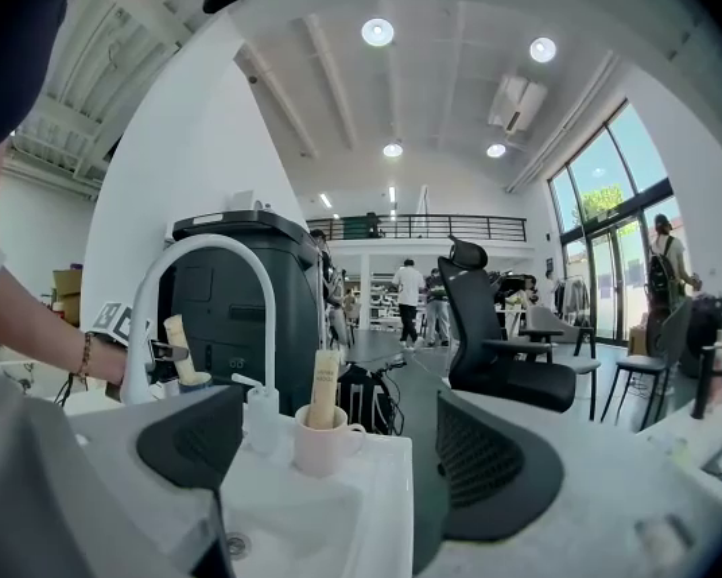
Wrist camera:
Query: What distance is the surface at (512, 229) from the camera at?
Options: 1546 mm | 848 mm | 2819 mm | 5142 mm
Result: 5142 mm
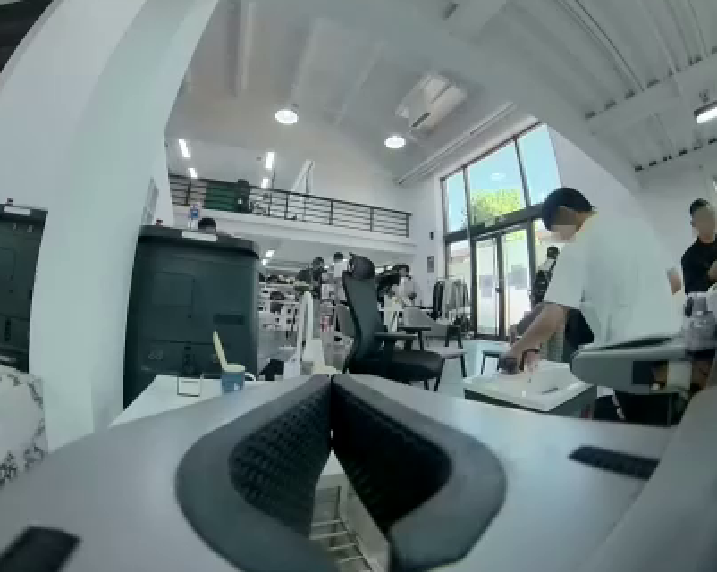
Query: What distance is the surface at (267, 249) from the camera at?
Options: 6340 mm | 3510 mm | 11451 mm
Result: 6340 mm
